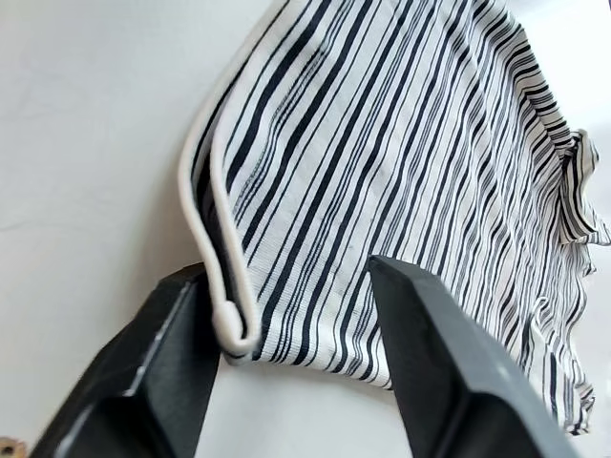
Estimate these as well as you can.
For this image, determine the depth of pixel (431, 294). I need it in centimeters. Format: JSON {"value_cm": 6.6}
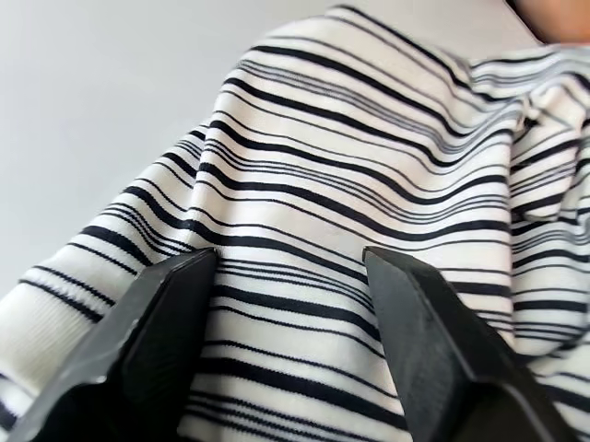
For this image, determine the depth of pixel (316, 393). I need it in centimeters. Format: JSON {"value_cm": 7.8}
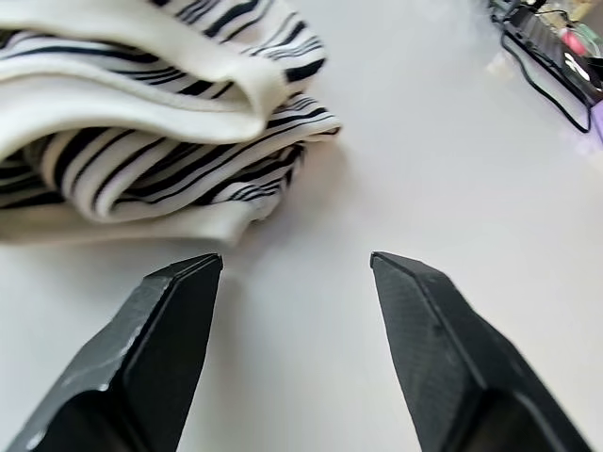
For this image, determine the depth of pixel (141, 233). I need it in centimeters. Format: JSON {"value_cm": 9.2}
